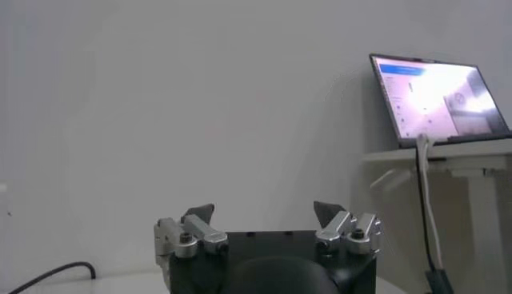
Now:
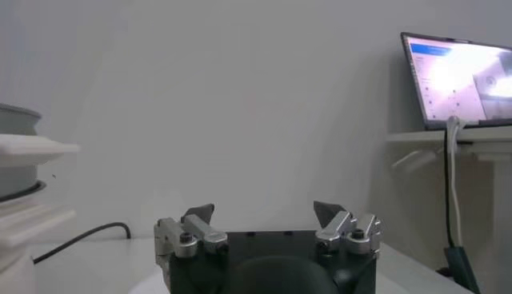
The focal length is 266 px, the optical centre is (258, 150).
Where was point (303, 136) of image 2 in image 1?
[279, 159]
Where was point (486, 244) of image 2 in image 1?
[471, 262]
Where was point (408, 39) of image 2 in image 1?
[377, 60]
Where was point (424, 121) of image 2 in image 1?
[398, 139]
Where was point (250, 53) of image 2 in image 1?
[221, 78]
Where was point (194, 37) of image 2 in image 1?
[162, 65]
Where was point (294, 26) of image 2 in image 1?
[264, 51]
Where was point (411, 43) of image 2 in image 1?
[380, 64]
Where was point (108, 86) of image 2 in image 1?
[72, 117]
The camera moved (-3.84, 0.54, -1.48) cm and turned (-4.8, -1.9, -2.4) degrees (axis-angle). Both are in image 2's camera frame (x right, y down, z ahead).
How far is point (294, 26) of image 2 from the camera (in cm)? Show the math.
Same point in image 1: (264, 51)
Lens distortion: small
Corrected for the turn = (264, 51) rotated by (4.8, 1.9, 2.4) degrees = (278, 25)
Parallax in x = 278 - 294 = -16 px
Pixels from centre = 278 - 258 = 20 px
Depth = (focal length * move right - pixels from centre * move ahead) / parallax = (266 * (-3.84) - 20 * (-1.48)) / (-16) = (-1021.44 - (-29.6)) / (-16) = -991.84 / (-16) = 62.0 cm
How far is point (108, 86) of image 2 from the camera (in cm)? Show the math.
Same point in image 1: (72, 117)
Lens distortion: small
Corrected for the turn = (72, 117) rotated by (4.8, 1.9, 2.4) degrees = (84, 88)
Parallax in x = 84 - 108 = -24 px
Pixels from centre = 84 - 258 = -174 px
Depth = (focal length * move right - pixels from centre * move ahead) / parallax = (266 * (-3.84) - (-174) * (-1.48)) / (-24) = (-1021.44 - 257.52) / (-24) = -1278.96 / (-24) = 53.3 cm
